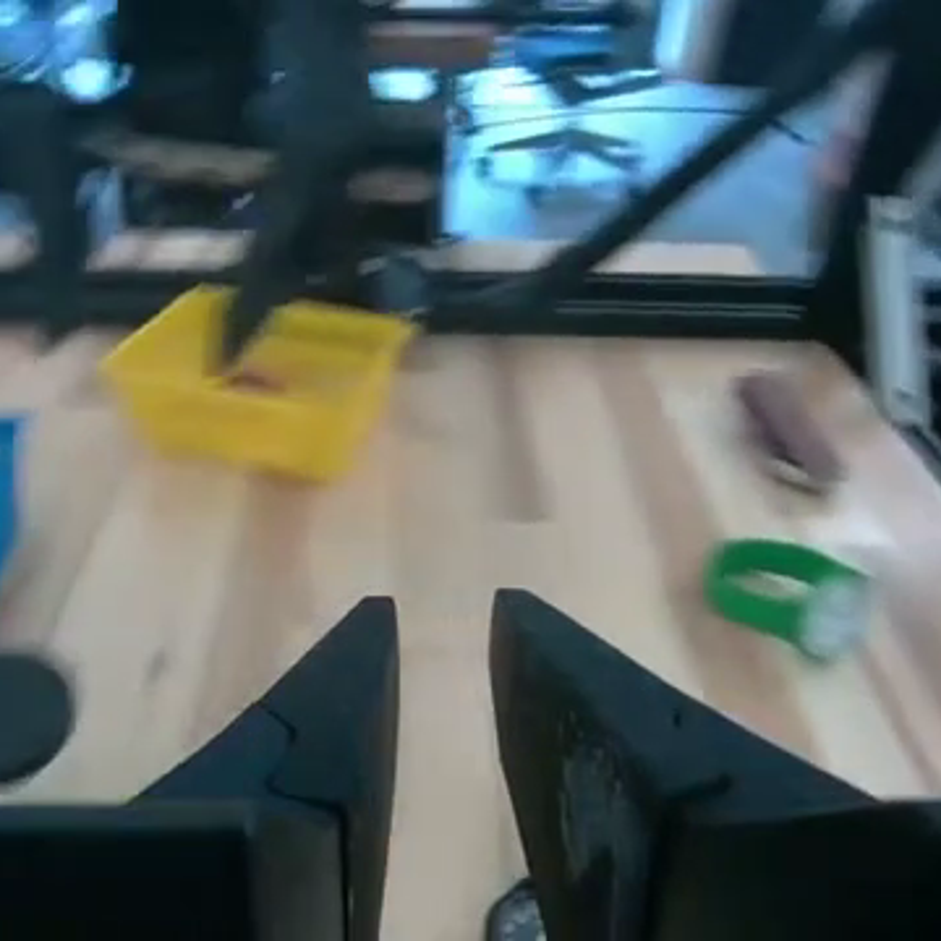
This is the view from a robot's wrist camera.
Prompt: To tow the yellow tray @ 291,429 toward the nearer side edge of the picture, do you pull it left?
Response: yes

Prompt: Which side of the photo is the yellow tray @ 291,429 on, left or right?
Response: left

